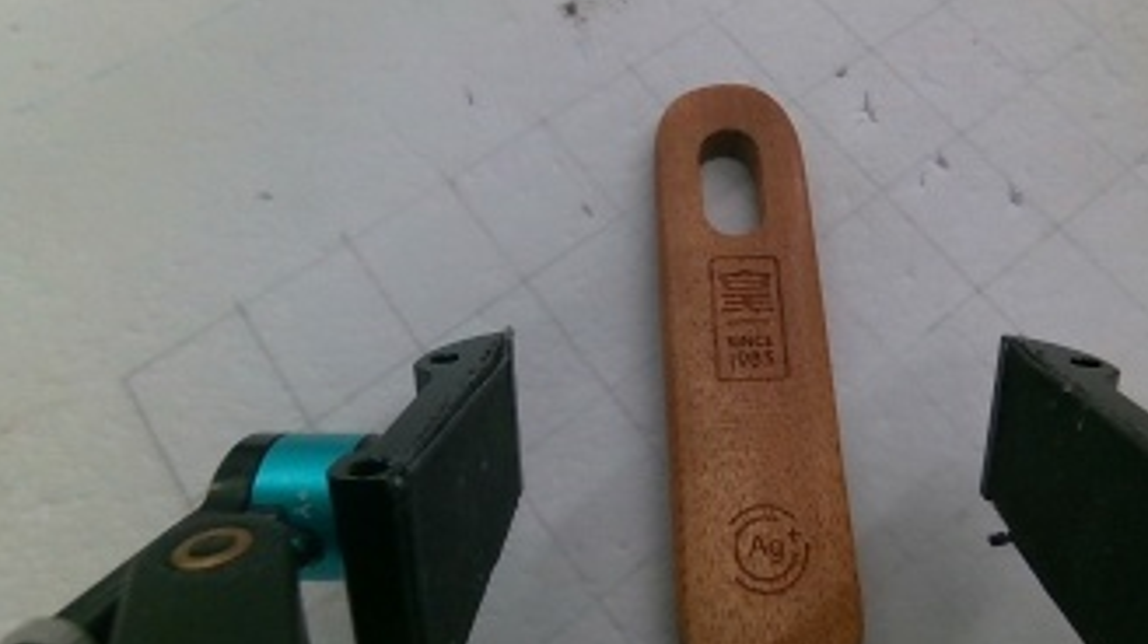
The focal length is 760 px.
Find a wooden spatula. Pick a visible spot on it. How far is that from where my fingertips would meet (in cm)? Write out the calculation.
Where the fingertips would meet: at (744, 400), depth ≈ 11.4 cm
Wooden spatula: at (761, 456), depth ≈ 10.9 cm
Forward = object depth − fingertip depth = 10.9 − 11.4 = -0.5 cm
Right of the fingertips ≈ 0.2 cm
Down from the fingertips ≈ 0.8 cm
Straight-line distance = √(forward² + right² + down²) = √((-0.5)² + 0.2² + 0.8²) = 1.0 cm
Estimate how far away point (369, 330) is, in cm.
12.2
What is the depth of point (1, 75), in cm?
13.6
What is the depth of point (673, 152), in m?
0.128
